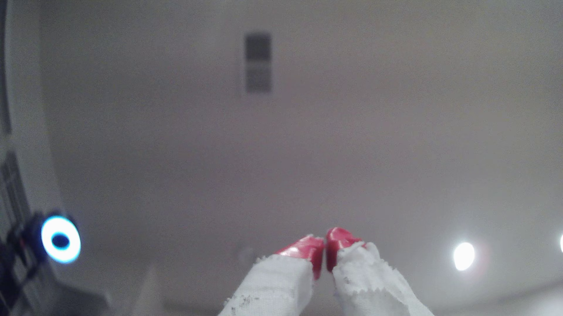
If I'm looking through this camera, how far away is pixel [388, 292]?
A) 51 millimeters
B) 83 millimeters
B)
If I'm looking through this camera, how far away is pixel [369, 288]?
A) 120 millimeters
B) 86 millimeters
B)
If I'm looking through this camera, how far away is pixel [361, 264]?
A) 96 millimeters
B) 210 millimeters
A)
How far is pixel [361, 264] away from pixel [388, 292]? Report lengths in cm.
1.5 centimeters
